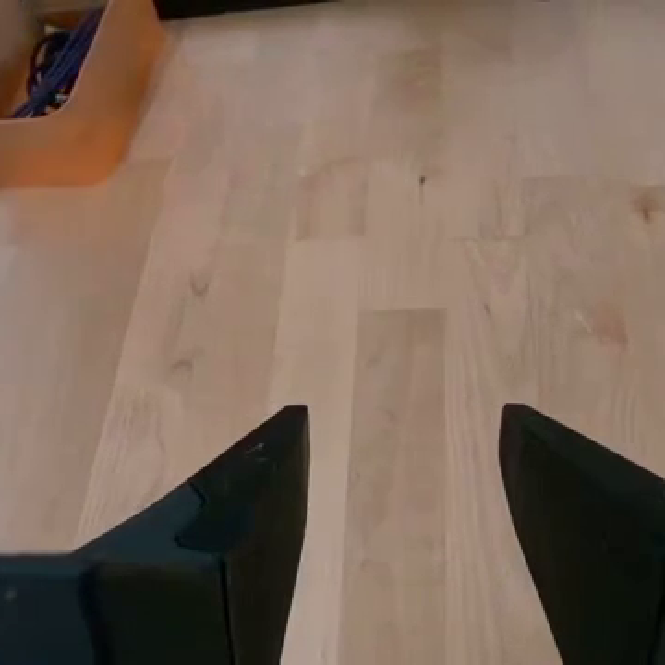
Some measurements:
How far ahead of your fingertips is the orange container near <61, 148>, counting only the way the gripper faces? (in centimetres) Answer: 30.7 cm from the fingertips.
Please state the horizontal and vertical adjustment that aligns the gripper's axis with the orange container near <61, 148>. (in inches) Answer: Go 7.8 in left and 1.5 in up.
